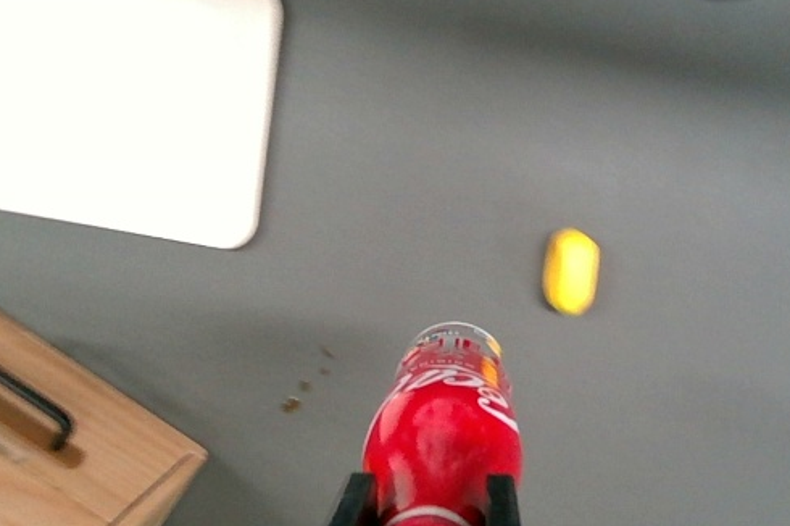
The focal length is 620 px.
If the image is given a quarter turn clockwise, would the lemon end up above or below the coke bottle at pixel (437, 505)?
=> below
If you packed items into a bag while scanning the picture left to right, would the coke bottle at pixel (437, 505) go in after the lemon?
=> no
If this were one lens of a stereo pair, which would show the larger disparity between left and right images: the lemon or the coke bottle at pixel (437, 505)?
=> the coke bottle
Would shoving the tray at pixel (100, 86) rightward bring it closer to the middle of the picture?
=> yes
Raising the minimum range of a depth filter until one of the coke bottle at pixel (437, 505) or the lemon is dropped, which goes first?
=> the coke bottle
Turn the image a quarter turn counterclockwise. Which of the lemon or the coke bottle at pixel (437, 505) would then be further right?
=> the coke bottle
